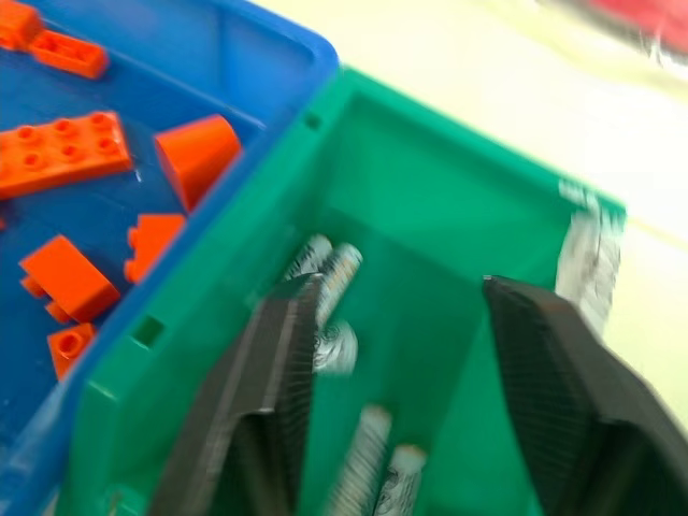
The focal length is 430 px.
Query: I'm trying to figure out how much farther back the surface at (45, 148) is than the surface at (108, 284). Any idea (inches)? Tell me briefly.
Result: Roughly 1.0 inches farther from the camera.
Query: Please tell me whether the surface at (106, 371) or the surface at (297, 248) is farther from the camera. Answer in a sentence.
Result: The surface at (297, 248) is more distant.
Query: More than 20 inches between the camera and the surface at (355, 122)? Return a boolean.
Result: false
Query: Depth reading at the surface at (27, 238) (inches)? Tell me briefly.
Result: 7.1 inches, roughly.
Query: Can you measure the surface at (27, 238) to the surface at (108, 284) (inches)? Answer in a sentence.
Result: My estimate is 1.9 inches.
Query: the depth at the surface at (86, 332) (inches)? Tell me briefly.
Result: 6.4 inches, roughly.
